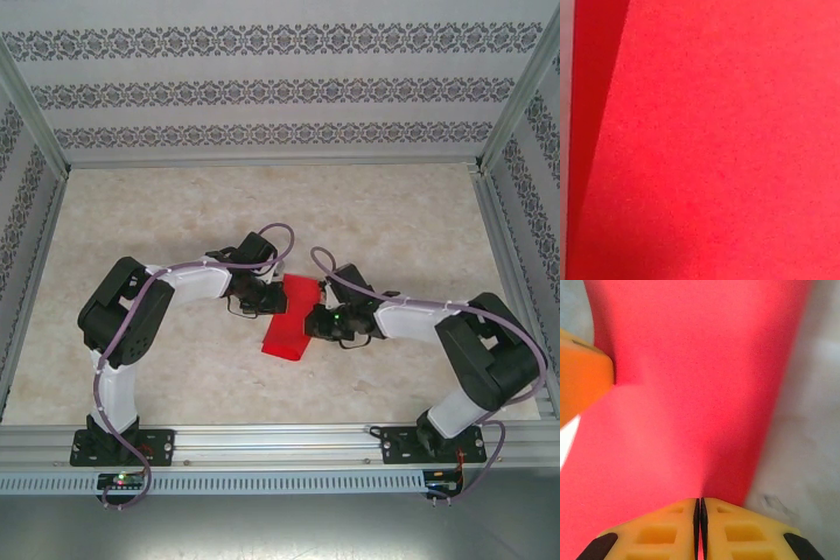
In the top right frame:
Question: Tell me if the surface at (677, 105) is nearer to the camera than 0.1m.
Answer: Yes

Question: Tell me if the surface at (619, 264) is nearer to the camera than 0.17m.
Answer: Yes

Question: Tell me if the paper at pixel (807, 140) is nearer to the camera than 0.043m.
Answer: No

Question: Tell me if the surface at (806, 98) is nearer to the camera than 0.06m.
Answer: No

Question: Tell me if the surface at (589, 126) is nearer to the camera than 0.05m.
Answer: No

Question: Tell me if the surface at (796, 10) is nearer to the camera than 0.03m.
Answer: No

